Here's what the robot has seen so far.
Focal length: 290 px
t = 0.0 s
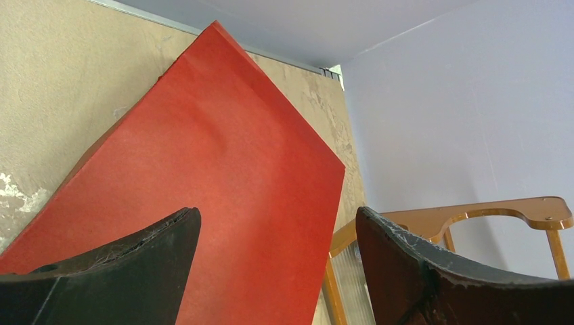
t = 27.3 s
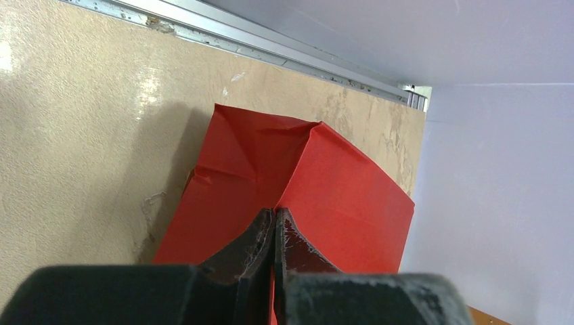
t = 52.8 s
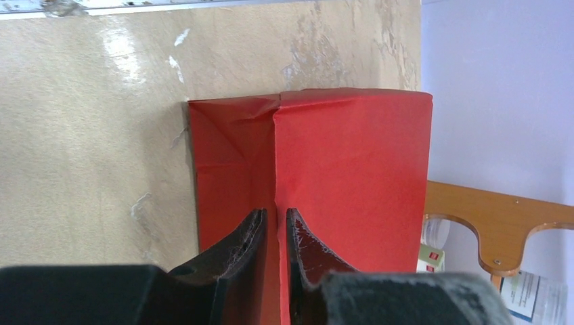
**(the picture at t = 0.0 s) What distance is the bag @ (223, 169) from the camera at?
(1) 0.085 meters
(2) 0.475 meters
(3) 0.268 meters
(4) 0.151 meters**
(3) 0.268 meters

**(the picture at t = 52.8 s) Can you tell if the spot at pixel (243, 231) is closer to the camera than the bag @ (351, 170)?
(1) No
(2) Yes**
(2) Yes

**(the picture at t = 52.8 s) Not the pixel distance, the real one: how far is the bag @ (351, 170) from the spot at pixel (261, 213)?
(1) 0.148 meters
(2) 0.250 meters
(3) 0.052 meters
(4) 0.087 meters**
(4) 0.087 meters

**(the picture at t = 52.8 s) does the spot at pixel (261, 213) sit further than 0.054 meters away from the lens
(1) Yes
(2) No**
(1) Yes

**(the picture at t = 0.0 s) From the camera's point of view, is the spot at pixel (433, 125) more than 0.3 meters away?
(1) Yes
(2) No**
(1) Yes

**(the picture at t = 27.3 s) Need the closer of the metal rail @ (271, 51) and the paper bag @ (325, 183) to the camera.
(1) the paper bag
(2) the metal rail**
(1) the paper bag

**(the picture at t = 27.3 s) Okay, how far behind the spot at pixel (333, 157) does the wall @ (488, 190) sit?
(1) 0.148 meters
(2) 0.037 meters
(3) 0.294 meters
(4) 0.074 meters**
(3) 0.294 meters

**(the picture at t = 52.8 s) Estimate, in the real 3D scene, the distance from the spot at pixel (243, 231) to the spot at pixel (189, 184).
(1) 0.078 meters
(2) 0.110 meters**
(2) 0.110 meters

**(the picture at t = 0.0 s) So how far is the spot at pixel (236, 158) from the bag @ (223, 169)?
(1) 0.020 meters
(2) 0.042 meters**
(1) 0.020 meters

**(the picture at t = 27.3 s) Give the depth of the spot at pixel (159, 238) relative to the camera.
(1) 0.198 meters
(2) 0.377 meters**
(1) 0.198 meters

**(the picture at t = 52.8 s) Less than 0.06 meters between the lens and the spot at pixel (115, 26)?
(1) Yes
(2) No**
(2) No

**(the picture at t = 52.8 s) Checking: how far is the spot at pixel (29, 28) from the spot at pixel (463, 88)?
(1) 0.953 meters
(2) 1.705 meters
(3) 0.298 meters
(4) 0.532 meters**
(4) 0.532 meters

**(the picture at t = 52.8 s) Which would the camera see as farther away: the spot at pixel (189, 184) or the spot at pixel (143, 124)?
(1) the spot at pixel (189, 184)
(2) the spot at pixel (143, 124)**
(1) the spot at pixel (189, 184)

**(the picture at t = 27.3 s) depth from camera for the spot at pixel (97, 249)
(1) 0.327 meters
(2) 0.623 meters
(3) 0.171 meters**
(3) 0.171 meters

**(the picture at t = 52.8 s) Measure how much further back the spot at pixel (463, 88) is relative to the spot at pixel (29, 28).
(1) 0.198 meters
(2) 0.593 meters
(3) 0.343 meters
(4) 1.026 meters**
(3) 0.343 meters

